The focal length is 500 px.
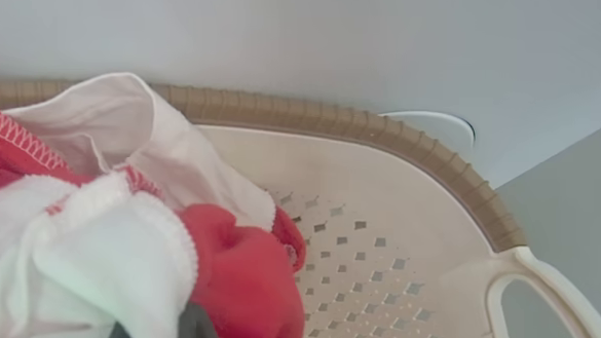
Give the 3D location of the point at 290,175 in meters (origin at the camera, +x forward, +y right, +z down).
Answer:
(0.233, -0.004, 0.003)

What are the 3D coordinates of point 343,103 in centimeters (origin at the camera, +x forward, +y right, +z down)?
(24.5, 1.8, -2.8)

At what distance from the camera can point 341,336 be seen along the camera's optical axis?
0.818ft

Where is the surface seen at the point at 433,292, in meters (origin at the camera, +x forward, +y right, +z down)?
(0.217, 0.053, 0.051)

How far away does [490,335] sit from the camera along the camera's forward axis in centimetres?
19.7

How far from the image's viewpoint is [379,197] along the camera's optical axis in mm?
228

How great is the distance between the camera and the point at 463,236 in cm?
21.4

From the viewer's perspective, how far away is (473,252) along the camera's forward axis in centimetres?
21.1

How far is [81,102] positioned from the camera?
0.591ft

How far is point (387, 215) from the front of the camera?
22.8 centimetres

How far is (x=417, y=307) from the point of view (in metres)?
0.22

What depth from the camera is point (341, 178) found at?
231mm
